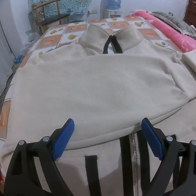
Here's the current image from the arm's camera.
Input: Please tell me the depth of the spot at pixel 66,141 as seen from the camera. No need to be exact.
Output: about 0.09 meters
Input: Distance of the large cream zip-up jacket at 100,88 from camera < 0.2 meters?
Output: yes
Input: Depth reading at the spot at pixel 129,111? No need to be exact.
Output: about 0.14 meters
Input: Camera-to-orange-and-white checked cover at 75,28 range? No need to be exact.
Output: about 0.34 meters
